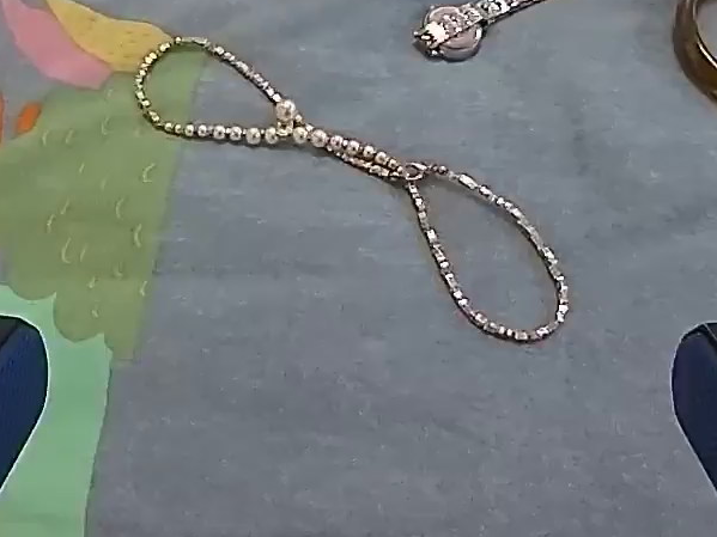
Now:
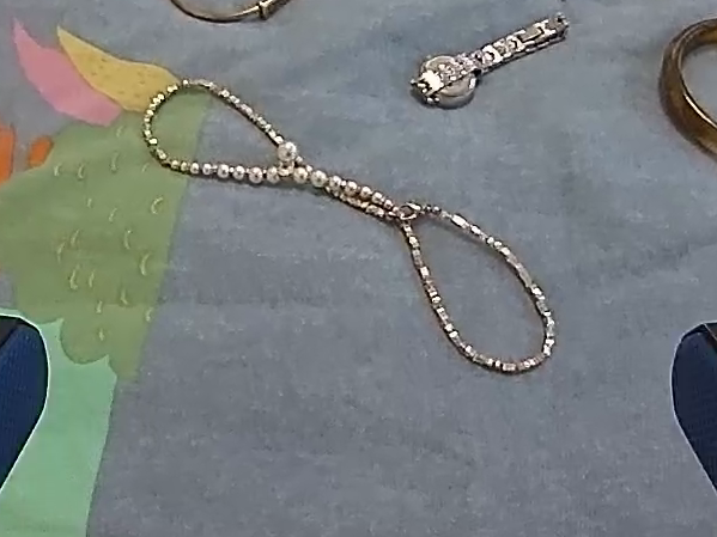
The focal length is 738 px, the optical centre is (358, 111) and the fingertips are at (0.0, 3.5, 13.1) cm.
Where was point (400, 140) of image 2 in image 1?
[404, 97]
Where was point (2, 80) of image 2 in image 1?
out of view
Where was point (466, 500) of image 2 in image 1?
[477, 481]
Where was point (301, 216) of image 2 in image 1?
[302, 179]
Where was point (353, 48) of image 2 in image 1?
[353, 0]
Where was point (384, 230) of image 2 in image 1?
[389, 192]
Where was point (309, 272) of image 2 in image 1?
[312, 239]
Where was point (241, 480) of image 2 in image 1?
[244, 464]
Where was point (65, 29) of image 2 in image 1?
out of view
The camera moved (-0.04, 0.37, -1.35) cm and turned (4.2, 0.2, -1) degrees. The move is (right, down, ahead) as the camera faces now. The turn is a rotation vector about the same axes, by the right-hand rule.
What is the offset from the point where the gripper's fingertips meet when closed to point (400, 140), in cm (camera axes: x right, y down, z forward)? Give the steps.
Match in image 1: (404, 97)
Lens distortion: small
Corrected for the turn = (404, 97) rotated by (-4.2, -0.2, 1) degrees = (401, 152)
Disparity in y = 152 - 140 = 12 px
Pixels from centre = 152 - 111 = 41 px
Depth = (focal length * move down - pixels from centre * move ahead) / disparity = (738 * 0.37 - 41 * (-1.35)) / 12 = (273.06 - (-55.35)) / 12 = 328.41 / 12 = 27.4 cm
Right of the camera = (x - centre x) * depth / focal length = (400 - 358) * 27.4 / 738 = 1.6 cm
Down from the camera = (y - centre y) * depth / focal length = (140 - 111) * 27.4 / 738 = 1.1 cm
From the fingertips = (right, down, depth) - fingertips = (1.6, 1.1, 27.4) - (0.0, 3.5, 13.1) = (1.6, -2.4, 14.3) cm
Would closing now pinch that exact spot? no
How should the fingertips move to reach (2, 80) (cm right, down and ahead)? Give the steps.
Match in image 1: out of view, so can't triangulate
Depth by eye ≈ 29.1 cm
Right of the camera ≈ -15.3 cm
Down from the camera ≈ -1.3 cm
From the fingertips = (right, down, depth) - fingertips = (-15.3, -1.3, 29.1) - (0.0, 3.5, 13.1) = (-15.3, -4.8, 16.0) cm
Would closing now pinch that exact spot? no
